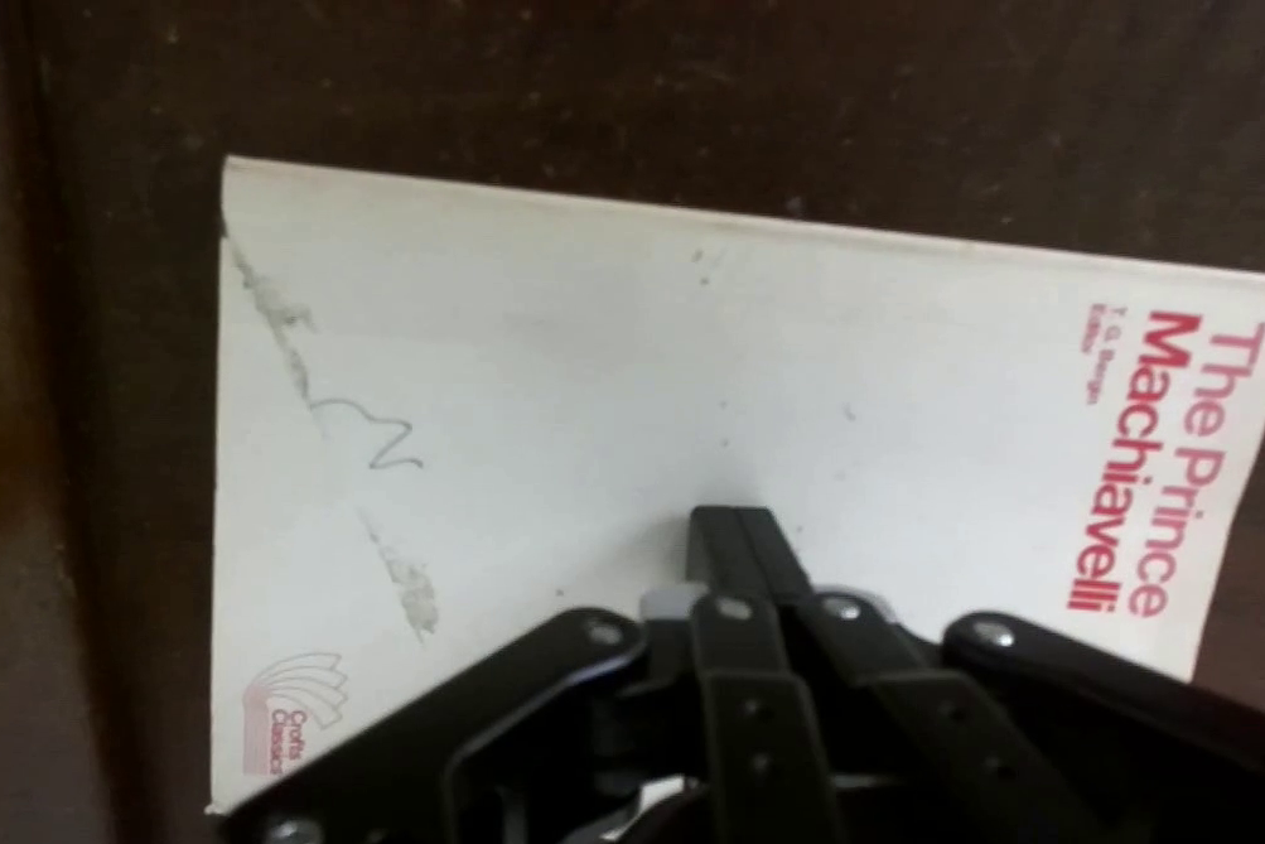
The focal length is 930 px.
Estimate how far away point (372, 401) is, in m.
0.169
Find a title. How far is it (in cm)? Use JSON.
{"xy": [1123, 575], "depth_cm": 18.3}
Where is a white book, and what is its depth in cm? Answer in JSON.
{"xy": [529, 367], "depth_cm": 16.8}
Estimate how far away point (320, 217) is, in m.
0.160
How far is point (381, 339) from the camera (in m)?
0.166
